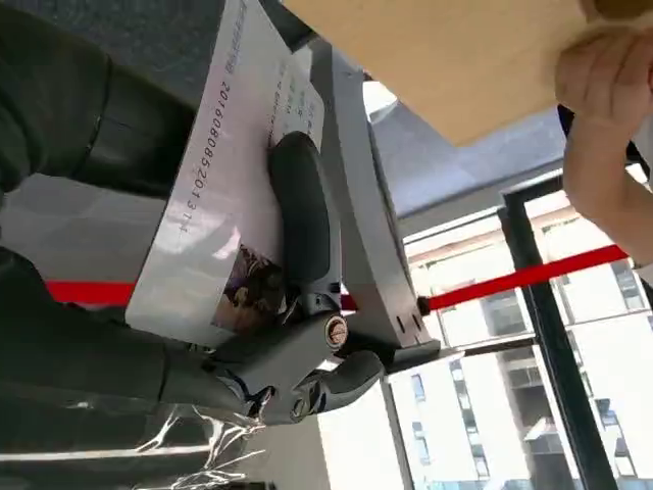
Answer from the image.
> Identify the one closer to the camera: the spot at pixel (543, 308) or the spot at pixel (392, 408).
the spot at pixel (543, 308)
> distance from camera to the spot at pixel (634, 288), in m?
3.05 meters
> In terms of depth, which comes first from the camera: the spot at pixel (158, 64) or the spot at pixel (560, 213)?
the spot at pixel (158, 64)
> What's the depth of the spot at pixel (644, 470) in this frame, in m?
2.89 meters
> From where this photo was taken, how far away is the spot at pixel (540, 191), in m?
3.29 meters
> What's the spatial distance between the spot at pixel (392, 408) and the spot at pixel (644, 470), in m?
1.74 meters
